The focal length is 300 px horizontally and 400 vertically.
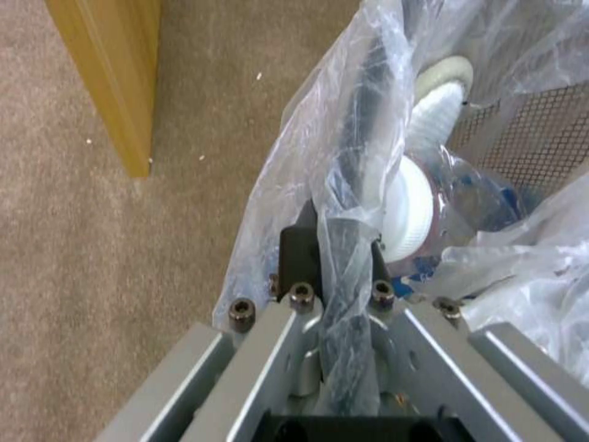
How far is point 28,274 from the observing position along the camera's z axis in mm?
362

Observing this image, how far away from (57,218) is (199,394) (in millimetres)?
426

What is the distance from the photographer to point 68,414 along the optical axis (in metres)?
0.328

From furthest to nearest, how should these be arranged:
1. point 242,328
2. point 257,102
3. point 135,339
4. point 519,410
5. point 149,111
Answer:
point 257,102 → point 149,111 → point 135,339 → point 242,328 → point 519,410

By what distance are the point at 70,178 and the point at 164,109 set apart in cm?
14.7

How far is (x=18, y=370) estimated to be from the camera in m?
0.332

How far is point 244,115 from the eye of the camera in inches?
19.09

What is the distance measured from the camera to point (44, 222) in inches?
15.08

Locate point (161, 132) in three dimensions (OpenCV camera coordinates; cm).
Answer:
(-19.9, -10.4, 45.0)

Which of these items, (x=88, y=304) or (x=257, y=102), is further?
(x=257, y=102)

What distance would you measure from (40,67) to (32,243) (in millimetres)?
218

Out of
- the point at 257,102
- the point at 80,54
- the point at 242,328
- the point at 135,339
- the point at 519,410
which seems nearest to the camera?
the point at 519,410

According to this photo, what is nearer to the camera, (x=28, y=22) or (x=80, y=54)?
(x=80, y=54)

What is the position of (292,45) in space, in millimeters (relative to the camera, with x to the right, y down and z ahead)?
(-1, -248, 551)

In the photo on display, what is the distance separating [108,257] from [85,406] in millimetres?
131

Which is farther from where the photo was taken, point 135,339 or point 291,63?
point 291,63

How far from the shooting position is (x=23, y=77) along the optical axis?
44.0 centimetres

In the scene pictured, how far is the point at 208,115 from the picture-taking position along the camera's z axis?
0.473 m

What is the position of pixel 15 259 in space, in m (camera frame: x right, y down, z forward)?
(-0.343, 0.032, 0.365)

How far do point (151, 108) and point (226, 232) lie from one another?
0.610 ft

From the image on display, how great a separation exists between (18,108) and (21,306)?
0.223 meters

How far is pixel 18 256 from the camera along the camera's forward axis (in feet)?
1.200

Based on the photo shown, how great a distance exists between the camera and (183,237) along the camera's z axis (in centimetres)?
40.8
